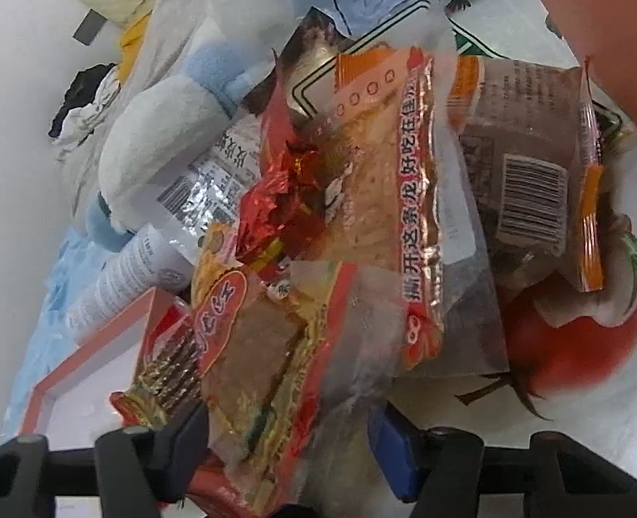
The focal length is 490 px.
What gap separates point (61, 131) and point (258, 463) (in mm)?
1938

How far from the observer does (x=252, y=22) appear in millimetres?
358

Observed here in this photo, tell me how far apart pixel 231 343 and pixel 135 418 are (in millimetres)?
114

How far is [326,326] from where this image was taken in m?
0.15

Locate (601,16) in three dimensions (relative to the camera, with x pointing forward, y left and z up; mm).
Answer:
(106, -79, 68)

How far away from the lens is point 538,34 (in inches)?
8.83

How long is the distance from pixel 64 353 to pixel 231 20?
0.47 m

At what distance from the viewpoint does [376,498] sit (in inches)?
6.48

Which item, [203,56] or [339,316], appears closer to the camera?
[339,316]

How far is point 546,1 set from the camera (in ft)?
0.51

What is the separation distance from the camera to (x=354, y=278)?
14.8cm

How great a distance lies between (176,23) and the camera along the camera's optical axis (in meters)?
0.78

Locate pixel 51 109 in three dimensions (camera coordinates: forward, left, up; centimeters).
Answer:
(180.1, 113.2, 66.8)

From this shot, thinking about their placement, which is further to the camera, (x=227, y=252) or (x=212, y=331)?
(x=227, y=252)

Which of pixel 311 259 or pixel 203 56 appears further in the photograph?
pixel 203 56

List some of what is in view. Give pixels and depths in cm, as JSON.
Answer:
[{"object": "brown packet", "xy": [520, 177], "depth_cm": 15.1}, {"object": "orange cracker packet", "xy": [402, 203], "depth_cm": 13.5}]

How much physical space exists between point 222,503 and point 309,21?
0.29 m

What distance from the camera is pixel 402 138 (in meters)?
0.14
